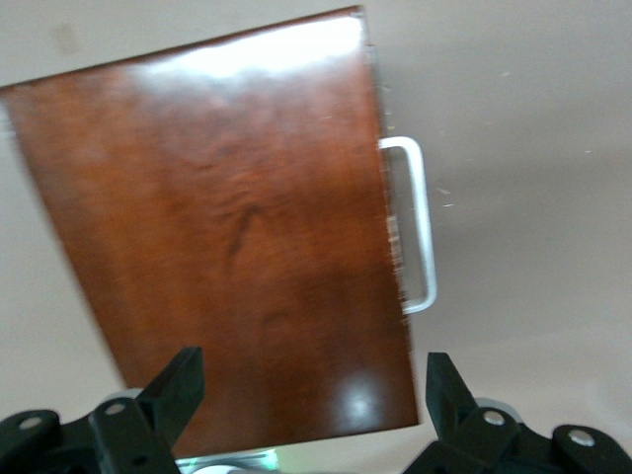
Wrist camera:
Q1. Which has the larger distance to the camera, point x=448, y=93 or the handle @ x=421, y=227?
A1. Point x=448, y=93

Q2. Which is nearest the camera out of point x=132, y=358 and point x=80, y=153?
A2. Point x=80, y=153

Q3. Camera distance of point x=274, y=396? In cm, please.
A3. 34.0 cm

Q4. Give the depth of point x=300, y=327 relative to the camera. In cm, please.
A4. 31.4 cm

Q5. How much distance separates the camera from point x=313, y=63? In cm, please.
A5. 24.8 cm

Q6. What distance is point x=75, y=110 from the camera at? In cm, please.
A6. 26.1 cm

